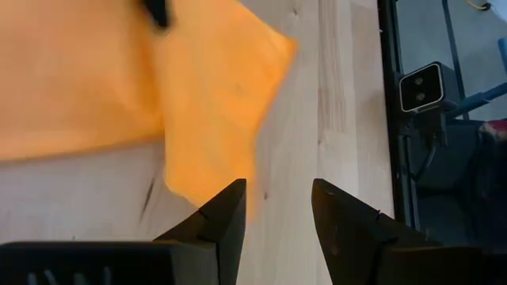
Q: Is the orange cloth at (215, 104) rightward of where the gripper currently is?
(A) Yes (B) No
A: B
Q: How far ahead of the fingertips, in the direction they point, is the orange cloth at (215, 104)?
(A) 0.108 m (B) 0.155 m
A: A
